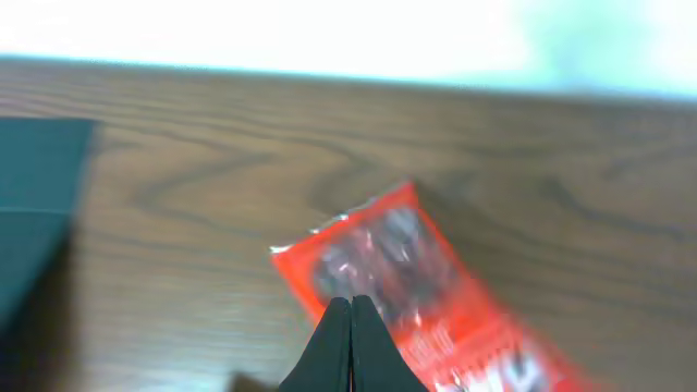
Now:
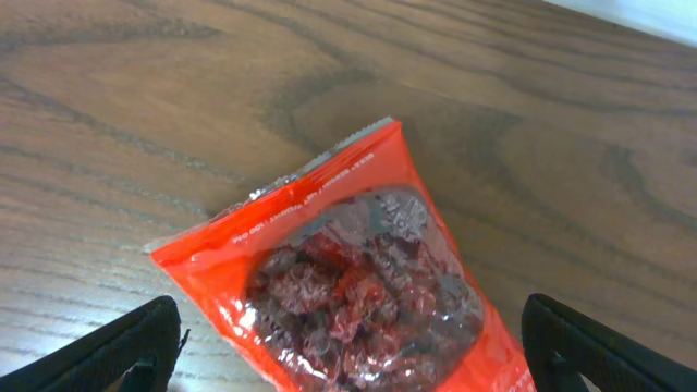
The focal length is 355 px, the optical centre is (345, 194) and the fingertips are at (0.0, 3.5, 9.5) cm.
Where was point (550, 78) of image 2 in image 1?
[490, 141]
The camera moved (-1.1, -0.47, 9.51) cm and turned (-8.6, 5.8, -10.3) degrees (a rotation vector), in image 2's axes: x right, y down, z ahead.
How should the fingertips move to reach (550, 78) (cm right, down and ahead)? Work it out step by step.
Same point in image 1: (490, 141)
Lens distortion: small
Corrected for the turn = (490, 141) rotated by (8.6, -5.8, 10.3) degrees = (465, 112)
Parallax in x = 465 - 550 = -85 px
Pixels from centre = 465 - 345 = 120 px
Depth = (focal length * move right - pixels from centre * move ahead) / parallax = (355 * (-1.1) - 120 * 9.51) / (-85) = (-390.5 - 1141.2) / (-85) = -1531.7 / (-85) = 18.0 cm
Right of the camera = (x - centre x) * depth / focal length = (550 - 345) * 18.0 / 355 = 10.4 cm
Down from the camera = (y - centre y) * depth / focal length = (78 - 194) * 18.0 / 355 = -5.9 cm
Offset = (right, down, depth) - fingertips = (10.4, -5.9, 18.0) - (0.0, 3.5, 9.5) = (10.4, -9.4, 8.5) cm
Between the fingers? no
